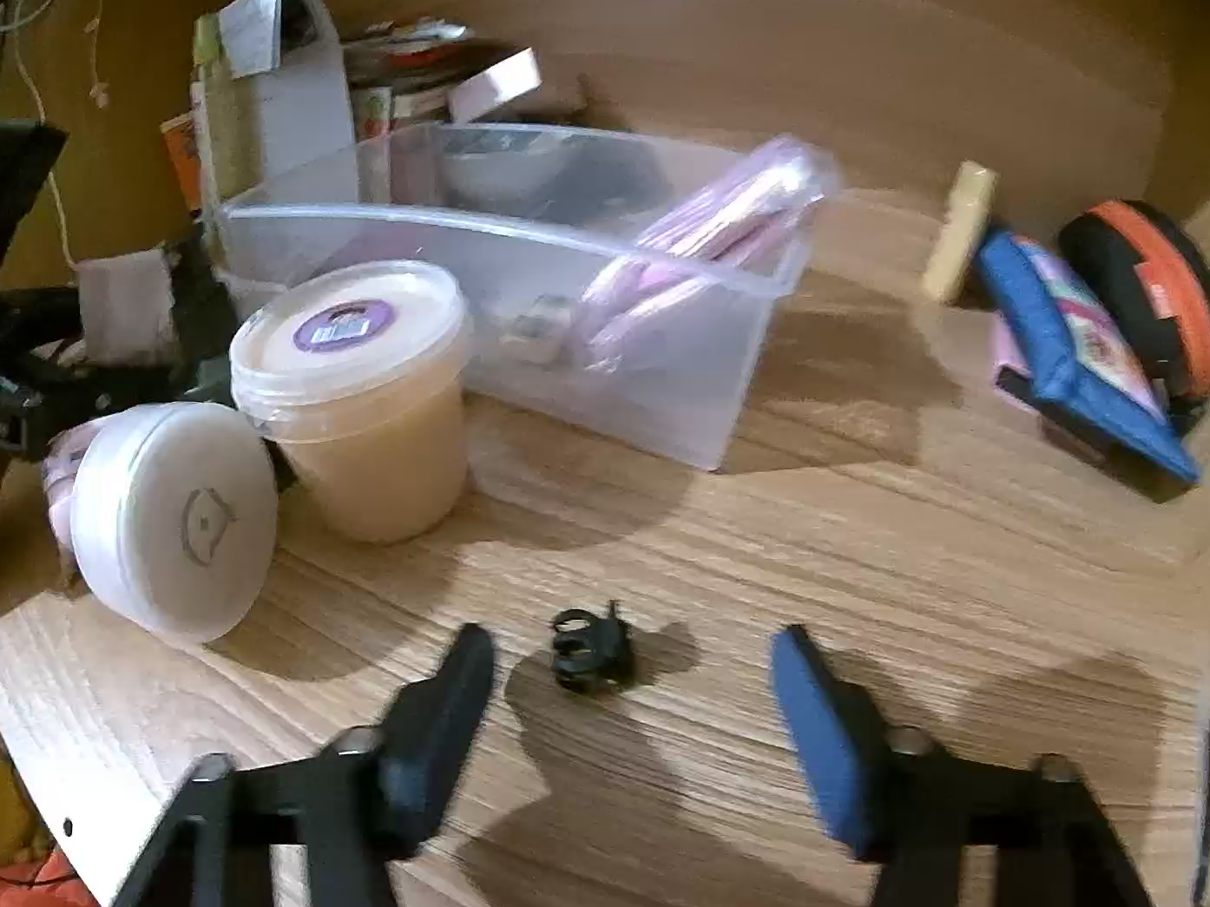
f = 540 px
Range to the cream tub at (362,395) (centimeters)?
10.5 centimeters, roughly.
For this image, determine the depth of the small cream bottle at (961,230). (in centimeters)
It's about 26.0 centimeters away.
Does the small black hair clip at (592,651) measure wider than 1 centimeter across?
Yes.
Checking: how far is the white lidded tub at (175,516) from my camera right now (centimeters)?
Its depth is about 9.3 centimeters.
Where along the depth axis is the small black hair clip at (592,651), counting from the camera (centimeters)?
12.4 centimeters, roughly.
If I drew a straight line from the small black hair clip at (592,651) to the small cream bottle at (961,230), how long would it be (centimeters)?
Somewhere around 33.1 centimeters.
